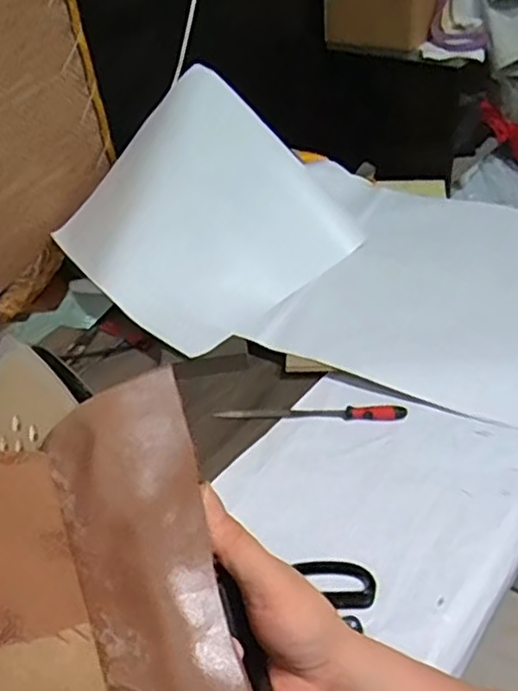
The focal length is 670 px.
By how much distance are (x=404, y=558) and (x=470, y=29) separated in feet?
3.65

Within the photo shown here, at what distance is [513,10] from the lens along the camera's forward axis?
1.27 meters

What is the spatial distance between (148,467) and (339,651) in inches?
6.37

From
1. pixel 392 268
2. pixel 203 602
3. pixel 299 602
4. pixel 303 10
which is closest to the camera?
pixel 203 602

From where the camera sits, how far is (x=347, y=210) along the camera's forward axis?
91.2cm

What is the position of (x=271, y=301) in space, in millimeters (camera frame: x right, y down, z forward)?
(15, -52, 818)

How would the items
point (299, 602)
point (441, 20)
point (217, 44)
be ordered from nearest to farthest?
1. point (299, 602)
2. point (441, 20)
3. point (217, 44)

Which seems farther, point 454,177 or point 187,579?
point 454,177

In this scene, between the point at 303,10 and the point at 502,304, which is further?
the point at 303,10

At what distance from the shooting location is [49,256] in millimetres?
927

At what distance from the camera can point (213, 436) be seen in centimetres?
70.2

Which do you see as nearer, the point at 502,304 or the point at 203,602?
the point at 203,602

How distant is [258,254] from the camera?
83.2cm

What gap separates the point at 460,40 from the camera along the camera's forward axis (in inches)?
50.29

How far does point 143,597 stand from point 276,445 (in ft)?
1.45

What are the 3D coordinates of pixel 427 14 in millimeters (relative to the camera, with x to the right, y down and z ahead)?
(320, -626, 1298)

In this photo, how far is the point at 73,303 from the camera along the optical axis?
88.3 cm

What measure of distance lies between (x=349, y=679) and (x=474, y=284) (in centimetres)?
58.6

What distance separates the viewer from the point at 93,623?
0.23 metres

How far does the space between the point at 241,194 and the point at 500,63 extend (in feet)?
2.70

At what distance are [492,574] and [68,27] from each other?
31.71 inches

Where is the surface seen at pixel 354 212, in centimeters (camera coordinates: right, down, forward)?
(12.9, -18.0, 92.0)

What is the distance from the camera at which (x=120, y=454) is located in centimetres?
24.0
